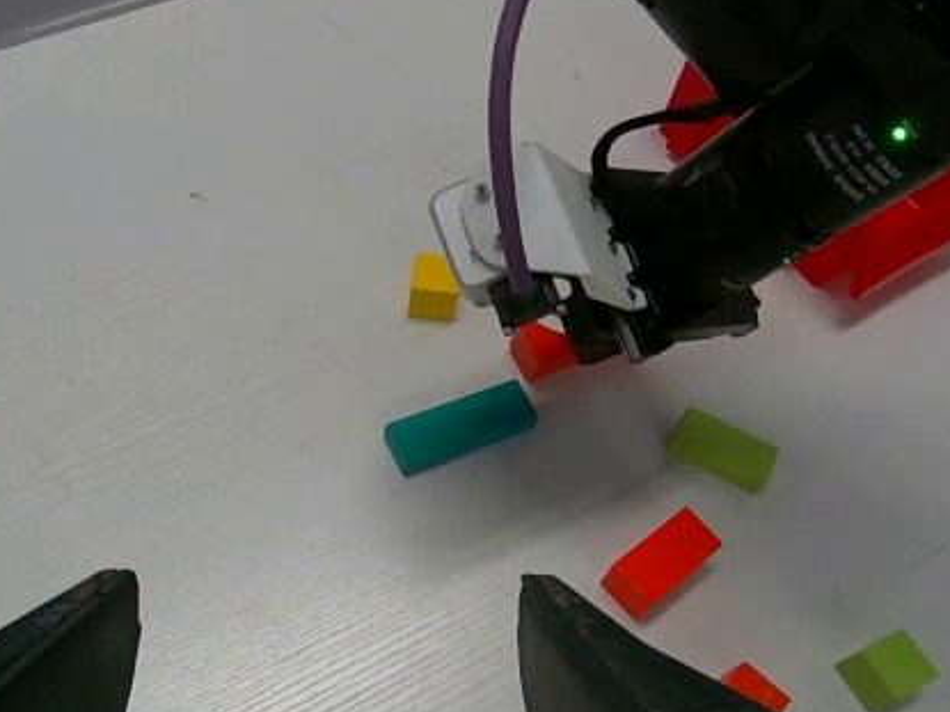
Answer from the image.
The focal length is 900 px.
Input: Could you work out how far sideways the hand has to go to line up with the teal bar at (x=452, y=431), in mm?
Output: My estimate is 52 millimetres right.
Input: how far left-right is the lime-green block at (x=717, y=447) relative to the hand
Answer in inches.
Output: That's 7.4 inches right.
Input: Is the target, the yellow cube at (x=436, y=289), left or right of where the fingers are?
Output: Hmm, right.
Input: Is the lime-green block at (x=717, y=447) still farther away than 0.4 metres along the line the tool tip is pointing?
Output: no
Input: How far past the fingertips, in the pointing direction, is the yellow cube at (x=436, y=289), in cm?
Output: About 30.3 centimetres, forward only.
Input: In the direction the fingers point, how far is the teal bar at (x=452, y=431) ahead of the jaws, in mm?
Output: 228 millimetres in the pointing direction.
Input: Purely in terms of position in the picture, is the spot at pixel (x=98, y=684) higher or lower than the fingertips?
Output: The spot at pixel (x=98, y=684) is lower in the picture.
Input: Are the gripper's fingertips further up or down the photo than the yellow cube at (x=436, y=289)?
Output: In the photo, the gripper's fingertips appear further down.
